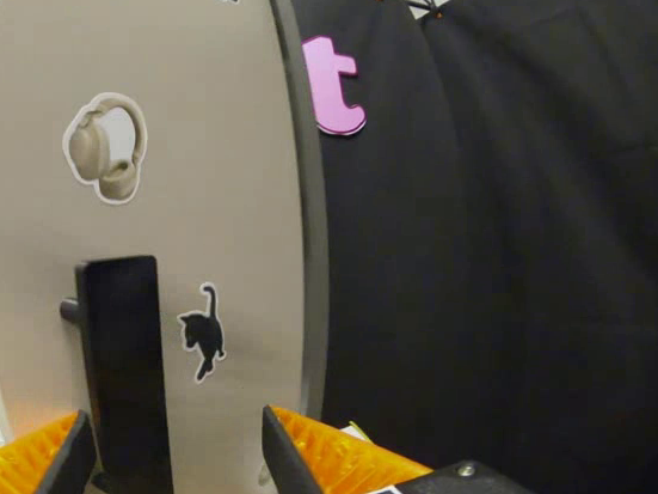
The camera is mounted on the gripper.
Is the surface at (302, 188) or the surface at (387, 416) the nearer one?
Options: the surface at (387, 416) | the surface at (302, 188)
-> the surface at (302, 188)
Is the surface at (56, 46) nearer the camera than the surface at (358, 171) is?
Options: No | Yes
-> Yes
Find the distance between the surface at (149, 48) and the camera.
Options: 8.7cm | 4.3cm | 17.5cm
-> 17.5cm
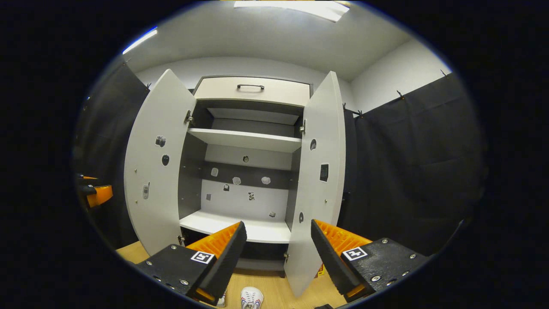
Is the surface at (187, 192) or the surface at (239, 67) the nearer one?
Options: the surface at (239, 67) | the surface at (187, 192)
-> the surface at (187, 192)
Is the surface at (228, 98) nearer the camera than the surface at (377, 119) is?
Options: Yes | No
-> Yes
Find the distance between the surface at (328, 92) and the camera.
Options: 31.1cm | 14.6cm
-> 31.1cm
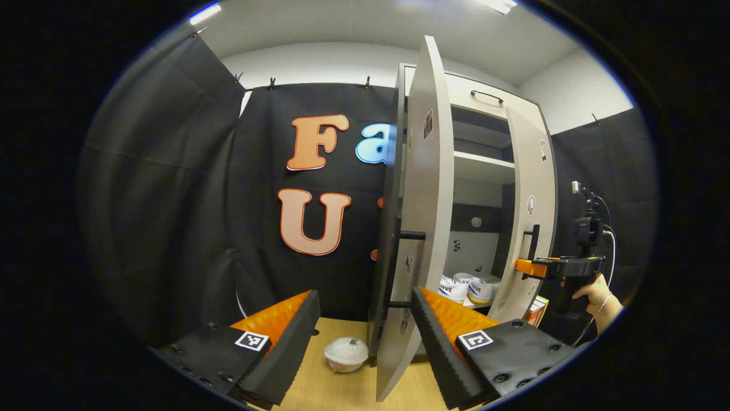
Is the surface at (462, 294) or the surface at (370, 283) the nearer one?
Options: the surface at (370, 283) | the surface at (462, 294)
-> the surface at (462, 294)
Is the surface at (399, 83) nearer the camera than the surface at (354, 132) is?
Options: No | Yes
-> Yes
Find the distance between the surface at (441, 127) and the camera.
Options: 16.7cm | 10.3cm
-> 16.7cm
